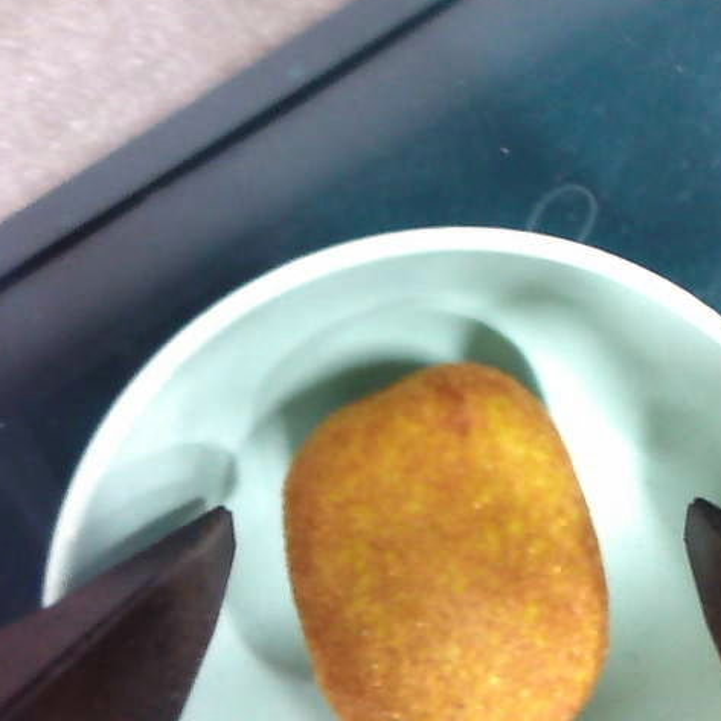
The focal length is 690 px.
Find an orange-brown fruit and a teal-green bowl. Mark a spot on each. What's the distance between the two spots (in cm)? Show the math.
Orange-brown fruit: at (444, 555), depth: about 10.9 cm
Teal-green bowl: at (695, 403), depth: about 12.4 cm
Gap across the image: about 5.0 cm
Depth gap = 12.4 - 10.9 = 1.5 cm
Total distance = sqrt(gap across the image^2 + depth gap^2) = sqrt(5.0^2 + 1.5^2) = 5.2 cm
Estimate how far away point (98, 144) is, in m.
0.16
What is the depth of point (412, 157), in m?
0.16
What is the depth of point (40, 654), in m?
0.08
